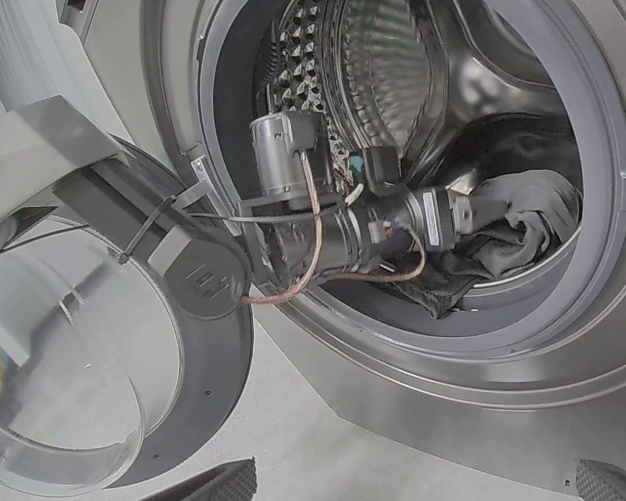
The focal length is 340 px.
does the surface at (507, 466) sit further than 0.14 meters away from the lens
Yes.
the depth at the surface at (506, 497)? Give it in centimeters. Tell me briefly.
In camera coordinates, the surface at (506, 497) has a depth of 35.7 centimeters.
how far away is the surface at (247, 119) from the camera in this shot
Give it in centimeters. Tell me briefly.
The z-distance from the camera to the surface at (247, 119) is 30.6 centimeters.
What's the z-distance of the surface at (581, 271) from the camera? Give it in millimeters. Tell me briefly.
From the lens, the surface at (581, 271) is about 148 millimeters away.
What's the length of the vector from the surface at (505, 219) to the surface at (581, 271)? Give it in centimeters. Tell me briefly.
From the surface at (505, 219) to the surface at (581, 271) it is 15.1 centimeters.
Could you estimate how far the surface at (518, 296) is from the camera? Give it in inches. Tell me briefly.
The camera is separated from the surface at (518, 296) by 9.8 inches.
